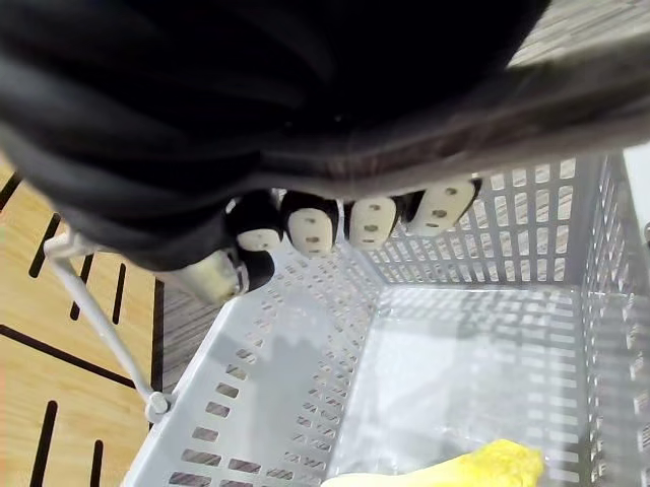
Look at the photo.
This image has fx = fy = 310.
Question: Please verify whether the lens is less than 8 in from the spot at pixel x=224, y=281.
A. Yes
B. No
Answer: A

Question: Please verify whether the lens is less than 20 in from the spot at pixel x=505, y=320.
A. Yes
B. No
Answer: A

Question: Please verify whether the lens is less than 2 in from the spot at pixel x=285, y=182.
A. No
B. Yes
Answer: A

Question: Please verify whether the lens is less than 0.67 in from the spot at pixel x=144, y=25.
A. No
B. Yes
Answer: A

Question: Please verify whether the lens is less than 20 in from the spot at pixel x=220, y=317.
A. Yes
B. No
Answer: A

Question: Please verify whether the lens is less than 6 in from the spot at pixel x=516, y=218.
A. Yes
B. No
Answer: B

